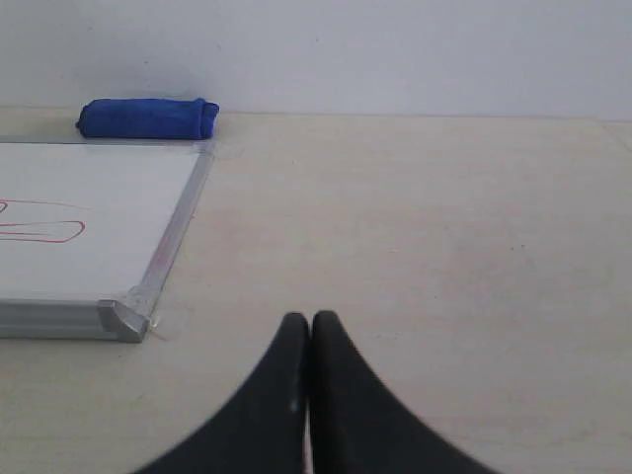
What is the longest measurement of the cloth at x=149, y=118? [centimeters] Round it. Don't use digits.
sixteen centimetres
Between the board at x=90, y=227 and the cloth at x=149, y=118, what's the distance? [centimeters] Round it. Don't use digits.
nineteen centimetres
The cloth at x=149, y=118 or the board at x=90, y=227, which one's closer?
the board
